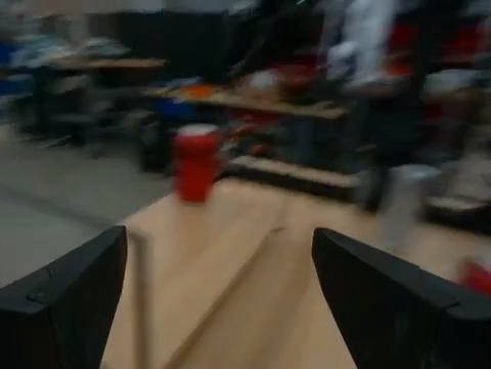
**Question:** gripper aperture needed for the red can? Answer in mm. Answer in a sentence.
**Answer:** The physical width of the red can comes out to 67 mm.

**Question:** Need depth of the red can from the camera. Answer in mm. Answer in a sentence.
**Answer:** The z-distance from the camera to the red can is 526 mm.

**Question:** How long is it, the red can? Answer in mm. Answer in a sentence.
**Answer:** Taking its longest dimension, the red can measures about 129 mm.

